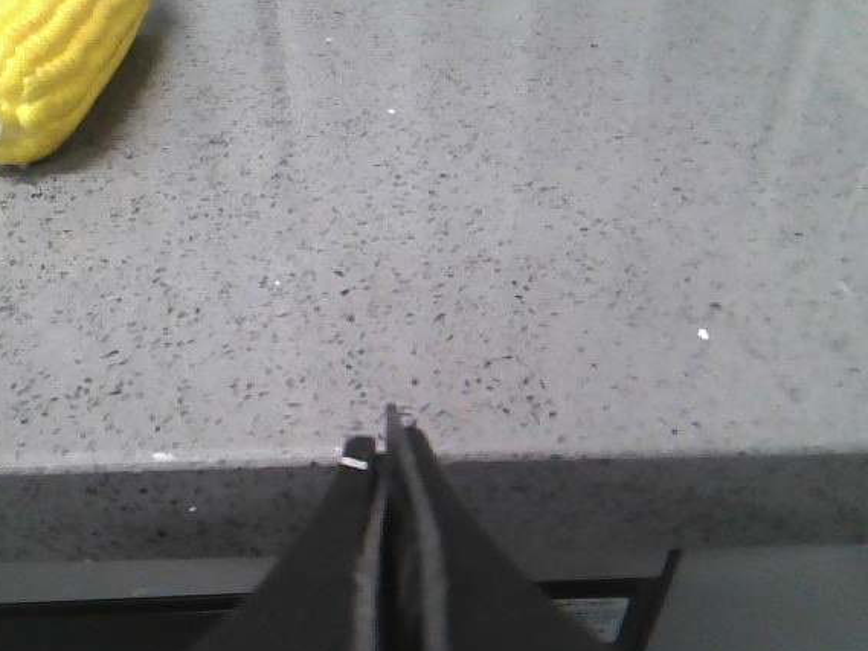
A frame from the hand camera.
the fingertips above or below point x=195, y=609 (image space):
above
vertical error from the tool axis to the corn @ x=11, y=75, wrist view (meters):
up: 0.049
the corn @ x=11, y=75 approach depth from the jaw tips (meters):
0.150
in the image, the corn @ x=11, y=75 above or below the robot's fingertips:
above
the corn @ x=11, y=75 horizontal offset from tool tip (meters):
left: 0.120
